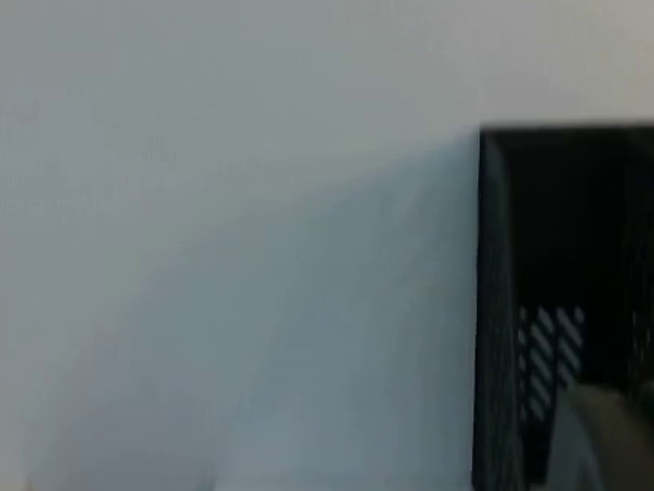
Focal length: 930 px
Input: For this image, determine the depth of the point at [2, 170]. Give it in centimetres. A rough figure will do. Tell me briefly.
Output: From the lens, the point at [2, 170] is about 62 cm away.
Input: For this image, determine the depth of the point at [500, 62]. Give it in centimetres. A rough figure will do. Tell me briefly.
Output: From the lens, the point at [500, 62] is about 60 cm away.
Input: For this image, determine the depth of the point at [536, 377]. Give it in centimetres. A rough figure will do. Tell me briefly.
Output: From the lens, the point at [536, 377] is about 64 cm away.
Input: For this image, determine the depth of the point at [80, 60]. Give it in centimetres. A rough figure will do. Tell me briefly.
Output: From the lens, the point at [80, 60] is about 59 cm away.
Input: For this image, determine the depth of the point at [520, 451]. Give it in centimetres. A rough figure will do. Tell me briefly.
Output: From the lens, the point at [520, 451] is about 53 cm away.
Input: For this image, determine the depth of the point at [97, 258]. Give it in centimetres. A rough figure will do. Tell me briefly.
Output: From the lens, the point at [97, 258] is about 64 cm away.
